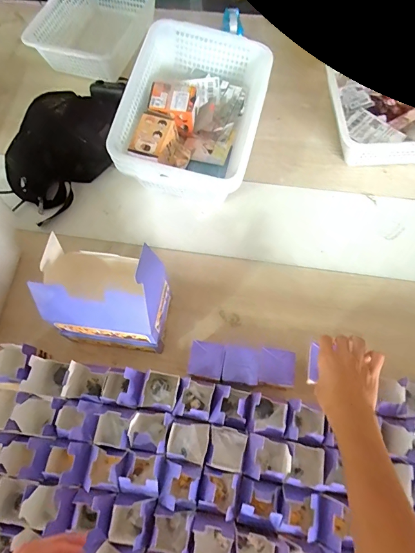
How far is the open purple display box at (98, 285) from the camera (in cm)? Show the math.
Endpoints: (27, 283), (169, 304)
True size ≈ 24.4 cm
Size in the image = √((169 - 27)² + (304 - 283)²) = 144 px
Focal length ≈ 360 px
Distance = focal length × true size / size in the image = 360 × 24.4 / 144 = 61.0 cm
